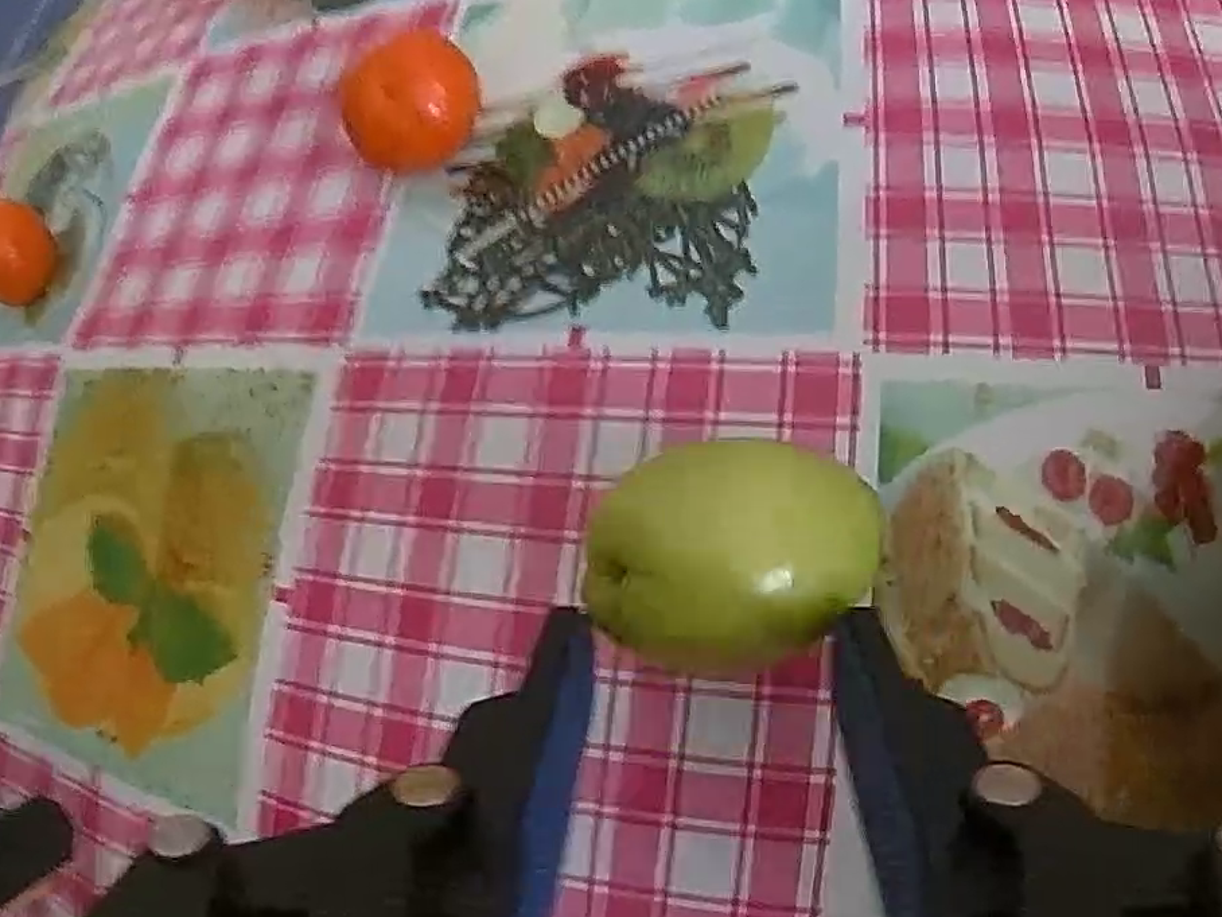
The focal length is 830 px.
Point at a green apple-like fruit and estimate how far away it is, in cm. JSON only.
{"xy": [726, 554], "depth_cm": 11.2}
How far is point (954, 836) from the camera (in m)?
0.070
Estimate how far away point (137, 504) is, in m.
0.187
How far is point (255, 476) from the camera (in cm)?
18.2
